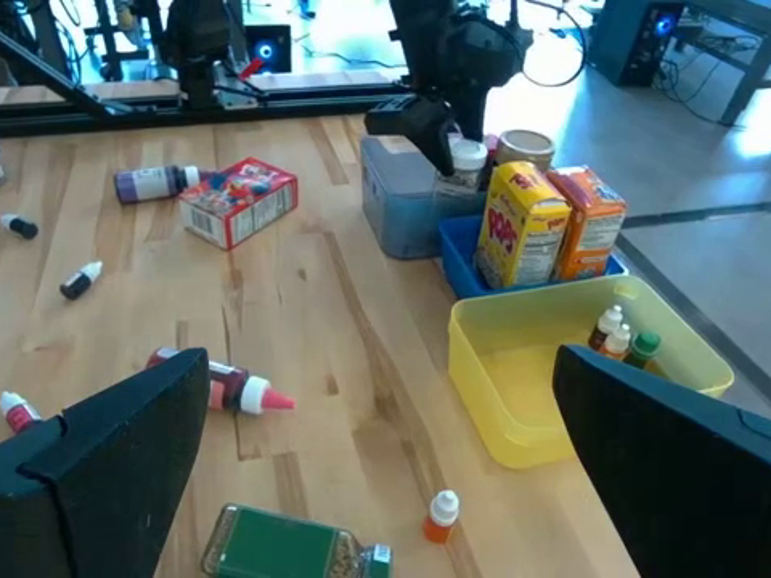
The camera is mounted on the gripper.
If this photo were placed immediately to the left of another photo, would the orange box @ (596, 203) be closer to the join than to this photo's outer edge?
Yes.
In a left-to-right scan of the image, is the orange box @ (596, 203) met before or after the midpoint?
After.
